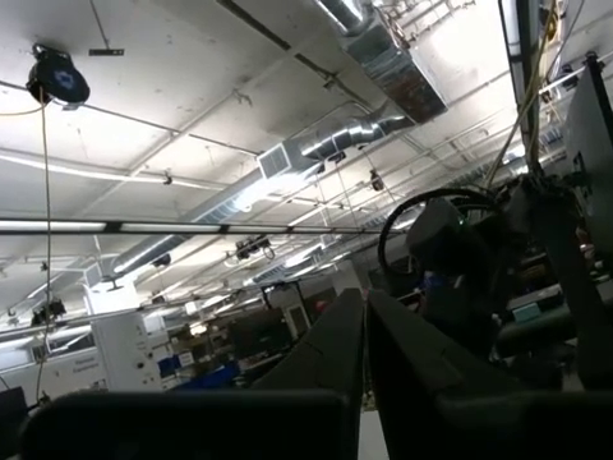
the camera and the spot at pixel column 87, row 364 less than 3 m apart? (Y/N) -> N
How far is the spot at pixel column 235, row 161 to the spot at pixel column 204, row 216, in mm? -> 739
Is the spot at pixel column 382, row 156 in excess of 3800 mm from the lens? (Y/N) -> Y
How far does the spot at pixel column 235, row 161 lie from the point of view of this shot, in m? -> 4.080
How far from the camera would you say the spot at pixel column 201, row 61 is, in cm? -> 273.6
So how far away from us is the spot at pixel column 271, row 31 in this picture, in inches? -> 105.5
